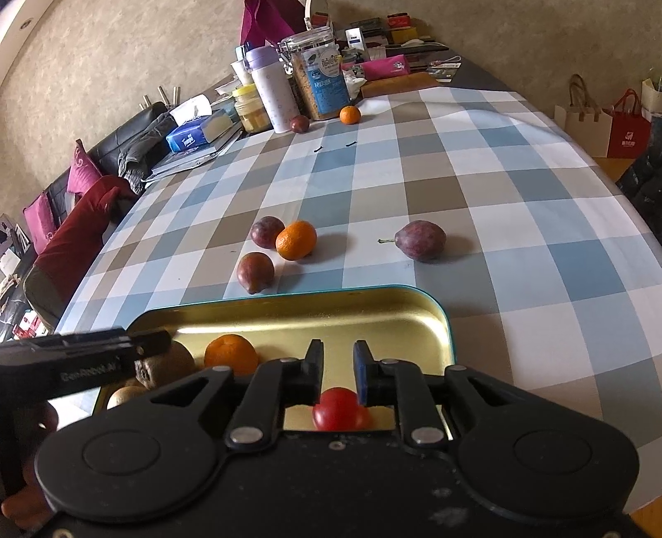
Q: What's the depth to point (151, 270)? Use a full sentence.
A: In camera coordinates, point (151, 270) has a depth of 38.4 cm.
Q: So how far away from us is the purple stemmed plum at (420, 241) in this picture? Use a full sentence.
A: The camera is separated from the purple stemmed plum at (420, 241) by 24.1 cm.
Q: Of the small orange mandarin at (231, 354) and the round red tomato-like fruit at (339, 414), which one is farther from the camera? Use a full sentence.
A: Between the round red tomato-like fruit at (339, 414) and the small orange mandarin at (231, 354), the greater distance from the camera belongs to the small orange mandarin.
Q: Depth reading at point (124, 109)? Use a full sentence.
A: Relative to the camera, point (124, 109) sits at a depth of 156.2 cm.
